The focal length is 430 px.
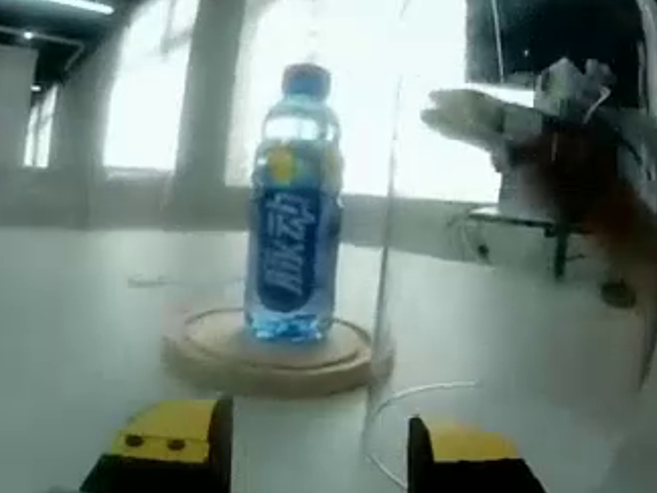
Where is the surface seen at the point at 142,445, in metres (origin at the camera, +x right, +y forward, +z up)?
(-0.039, 0.078, -0.042)

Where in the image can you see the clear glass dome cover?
(428, 258)

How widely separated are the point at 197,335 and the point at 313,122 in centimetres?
18.4

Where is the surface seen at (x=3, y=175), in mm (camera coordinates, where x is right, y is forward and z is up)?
(-842, 864, 170)

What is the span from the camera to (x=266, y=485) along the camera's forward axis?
0.166 meters

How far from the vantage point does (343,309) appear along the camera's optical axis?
50.6 centimetres

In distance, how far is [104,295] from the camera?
0.448m

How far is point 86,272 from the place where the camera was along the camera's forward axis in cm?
55.6

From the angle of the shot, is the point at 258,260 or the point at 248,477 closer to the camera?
the point at 248,477

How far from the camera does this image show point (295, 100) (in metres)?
0.305

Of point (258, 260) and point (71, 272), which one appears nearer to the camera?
point (258, 260)

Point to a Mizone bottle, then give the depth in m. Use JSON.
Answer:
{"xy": [295, 216], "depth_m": 0.301}

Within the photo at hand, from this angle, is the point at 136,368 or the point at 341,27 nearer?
the point at 136,368

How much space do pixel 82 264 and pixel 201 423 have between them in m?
0.636

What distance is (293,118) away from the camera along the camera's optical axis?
299 millimetres

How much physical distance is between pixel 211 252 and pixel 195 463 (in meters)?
0.834

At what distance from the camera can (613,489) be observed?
0.479 feet

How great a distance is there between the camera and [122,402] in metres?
0.221

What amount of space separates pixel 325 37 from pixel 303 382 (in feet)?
6.519
